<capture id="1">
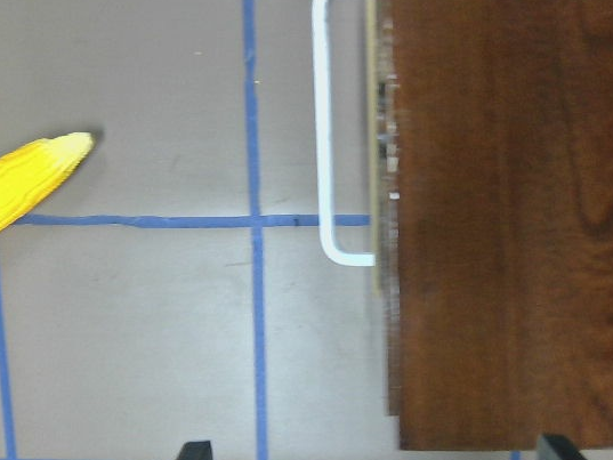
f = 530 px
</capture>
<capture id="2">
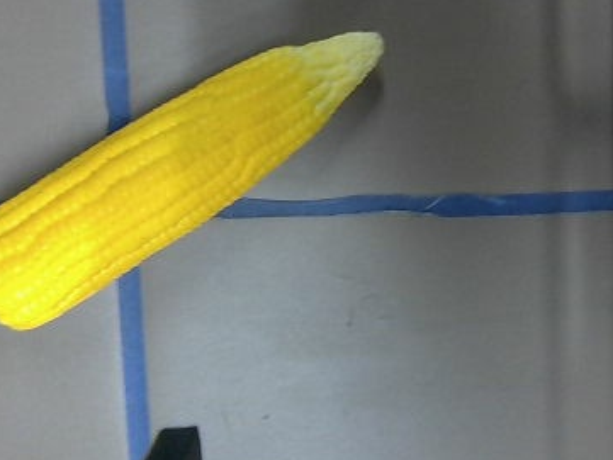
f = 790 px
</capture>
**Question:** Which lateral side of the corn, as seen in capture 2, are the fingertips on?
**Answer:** right

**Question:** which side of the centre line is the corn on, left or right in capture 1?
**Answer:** left

